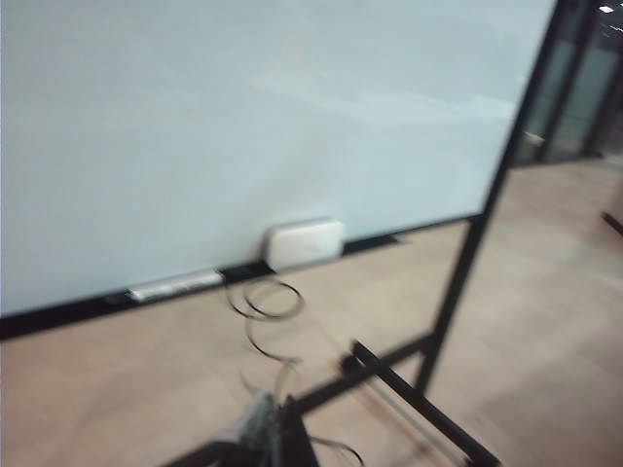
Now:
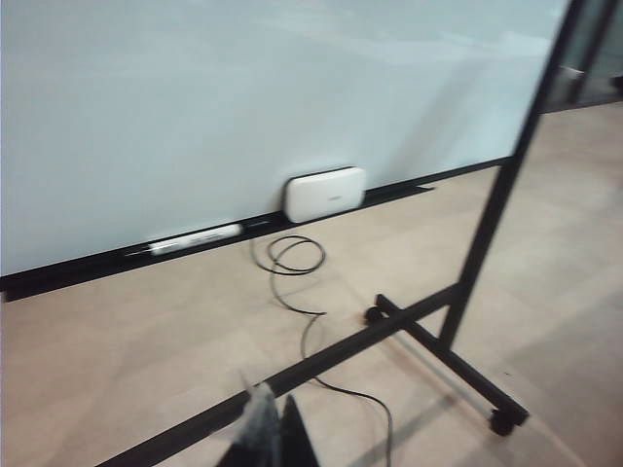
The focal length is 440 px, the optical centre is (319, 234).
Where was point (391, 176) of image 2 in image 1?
[367, 227]
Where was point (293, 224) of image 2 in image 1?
[273, 272]
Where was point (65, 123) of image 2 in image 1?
[60, 172]
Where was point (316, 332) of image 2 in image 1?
[291, 378]
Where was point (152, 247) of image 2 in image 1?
[132, 291]
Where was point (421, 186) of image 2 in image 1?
[397, 238]
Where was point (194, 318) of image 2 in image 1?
[166, 363]
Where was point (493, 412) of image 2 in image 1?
[464, 459]
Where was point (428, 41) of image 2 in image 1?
[401, 107]
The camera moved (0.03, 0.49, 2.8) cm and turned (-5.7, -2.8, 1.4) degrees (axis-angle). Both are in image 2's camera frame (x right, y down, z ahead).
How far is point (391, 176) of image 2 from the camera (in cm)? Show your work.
Same point in image 1: (367, 227)
Lens distortion: small
With the camera's turn undone = (367, 227) rotated by (5.7, 2.8, -1.4) degrees = (389, 181)
Parallax in y = 181 - 176 = 5 px, too small to triangulate
Depth by eye ~ 71.1 cm
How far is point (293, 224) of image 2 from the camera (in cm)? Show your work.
Same point in image 1: (273, 272)
Lens distortion: small
With the camera's turn undone = (273, 272) rotated by (5.7, 2.8, -1.4) degrees = (295, 229)
Parallax in y = 229 - 224 = 5 px, too small to triangulate
Depth by eye ~ 59.5 cm
